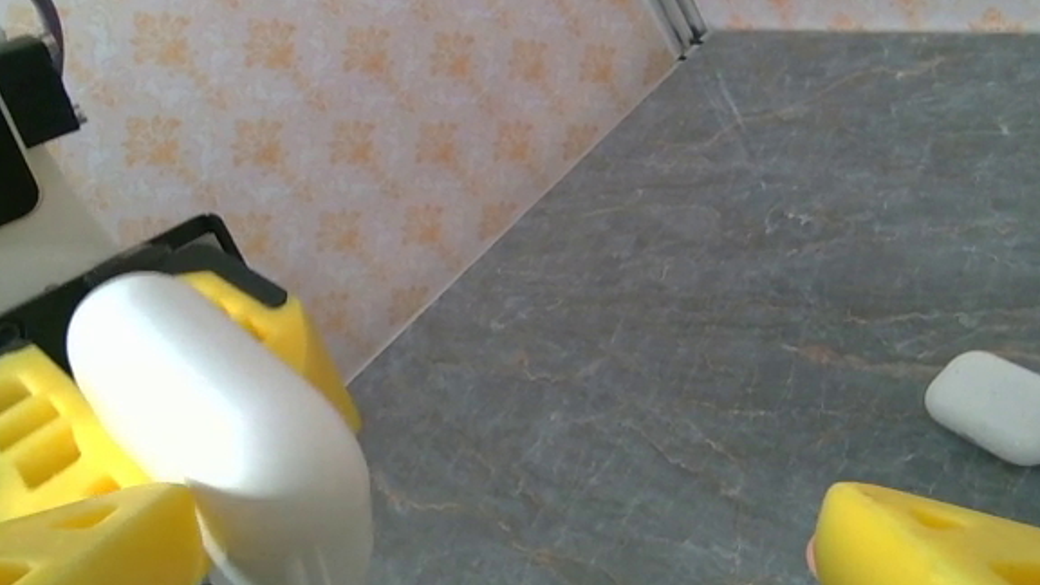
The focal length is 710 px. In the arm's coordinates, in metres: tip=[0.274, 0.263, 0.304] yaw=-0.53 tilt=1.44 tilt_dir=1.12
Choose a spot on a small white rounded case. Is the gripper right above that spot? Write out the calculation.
Small white rounded case: pixel (1001, 405)
Where the gripper would land: below the picture
Error right in the picture ~ 0.109 m
Error up in the picture ~ 0.173 m
Picture right, in the arm's axes = (cos(yaw), sin(yaw)) = (cos(-0.53), sin(-0.53)) = (0.863, -0.506)
Picture up, in the arm's axes = (-sin(yaw), cos(yaw)) = (0.506, 0.863)
Move = error right * picture right + error up * picture up = 0.109 * (0.863, -0.506) + 0.173 * (0.506, 0.863) = (0.182, 0.094) m
Goal = tip + move = (0.274, 0.263) + (0.182, 0.094) = (0.456, 0.357) m
Length of the move = sqrt(0.182**2 + 0.094**2) = 0.205 m
Lined up (within 0.02 m)? 0.205 >= 0.02, so no
